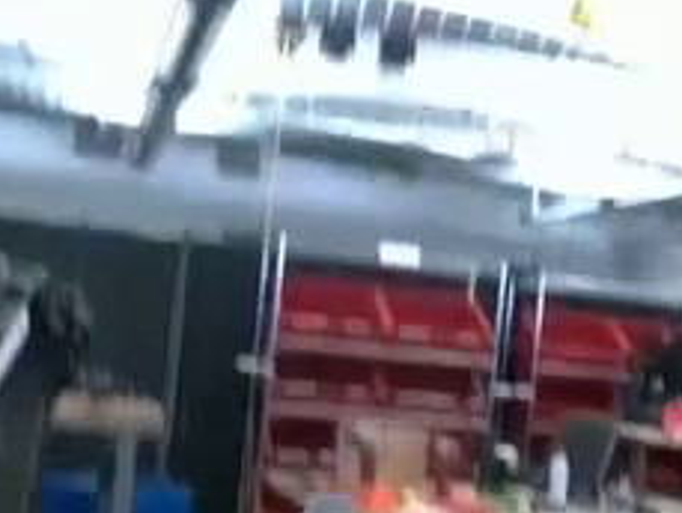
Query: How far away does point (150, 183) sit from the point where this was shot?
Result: 473.9 cm
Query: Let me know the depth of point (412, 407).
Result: 435.9 cm
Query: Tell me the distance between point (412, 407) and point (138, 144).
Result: 184.4 cm
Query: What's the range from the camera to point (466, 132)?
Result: 503.5 cm
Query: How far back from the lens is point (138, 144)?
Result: 477.2 cm
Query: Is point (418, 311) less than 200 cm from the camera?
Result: no
